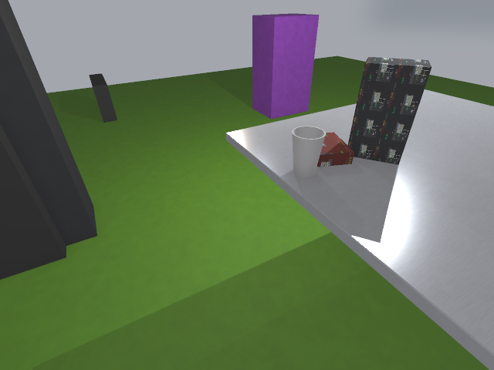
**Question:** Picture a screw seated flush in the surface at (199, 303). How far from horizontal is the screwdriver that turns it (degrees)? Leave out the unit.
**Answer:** 90

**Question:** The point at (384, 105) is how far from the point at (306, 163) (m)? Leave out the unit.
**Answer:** 0.251

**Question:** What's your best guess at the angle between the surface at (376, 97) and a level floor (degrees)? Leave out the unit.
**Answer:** 90

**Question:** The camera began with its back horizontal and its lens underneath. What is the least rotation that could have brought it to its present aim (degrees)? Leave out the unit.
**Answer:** 56

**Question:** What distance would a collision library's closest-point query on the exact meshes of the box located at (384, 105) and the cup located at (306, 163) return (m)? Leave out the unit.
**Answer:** 0.124

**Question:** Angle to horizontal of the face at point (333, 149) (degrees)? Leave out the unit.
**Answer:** 0

